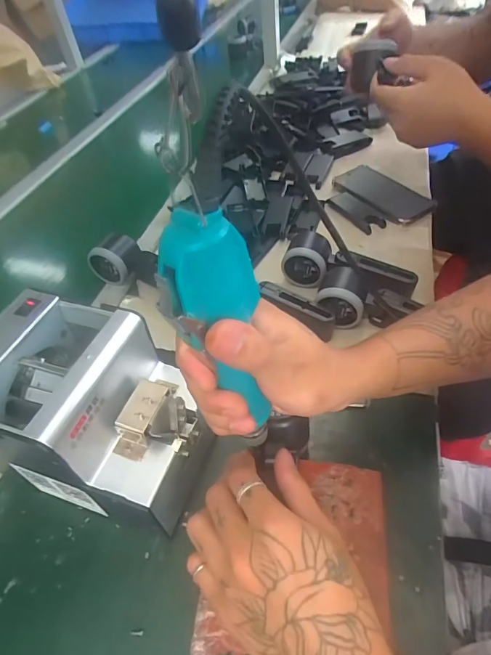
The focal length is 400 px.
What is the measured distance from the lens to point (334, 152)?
0.771 meters

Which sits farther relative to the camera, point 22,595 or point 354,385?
point 22,595

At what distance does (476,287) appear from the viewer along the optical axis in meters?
0.351

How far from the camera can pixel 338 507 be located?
317 mm

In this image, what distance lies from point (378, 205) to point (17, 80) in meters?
1.138

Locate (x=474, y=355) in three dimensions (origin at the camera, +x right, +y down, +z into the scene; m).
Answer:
(0.182, 0.022, 0.321)

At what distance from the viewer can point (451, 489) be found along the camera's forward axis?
502mm

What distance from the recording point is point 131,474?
1.019ft

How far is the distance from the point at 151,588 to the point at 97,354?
195 millimetres

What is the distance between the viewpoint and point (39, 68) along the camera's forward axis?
3.800ft

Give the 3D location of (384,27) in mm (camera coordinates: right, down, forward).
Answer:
(199, -430, 577)

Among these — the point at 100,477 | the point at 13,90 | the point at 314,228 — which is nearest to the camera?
the point at 100,477

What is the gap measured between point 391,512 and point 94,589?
0.854 feet

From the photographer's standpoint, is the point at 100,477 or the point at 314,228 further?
the point at 314,228

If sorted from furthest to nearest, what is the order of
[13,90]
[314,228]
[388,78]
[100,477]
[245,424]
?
[13,90], [314,228], [388,78], [100,477], [245,424]

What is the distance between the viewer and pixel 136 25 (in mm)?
1582

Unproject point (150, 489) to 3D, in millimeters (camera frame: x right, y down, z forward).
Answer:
(-71, 122, 303)

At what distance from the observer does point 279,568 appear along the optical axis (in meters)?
0.232

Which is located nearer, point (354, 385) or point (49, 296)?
point (354, 385)

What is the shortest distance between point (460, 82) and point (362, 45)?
0.521ft

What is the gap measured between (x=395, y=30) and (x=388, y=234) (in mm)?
303

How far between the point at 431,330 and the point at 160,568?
29.5cm

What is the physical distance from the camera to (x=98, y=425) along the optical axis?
13.05 inches
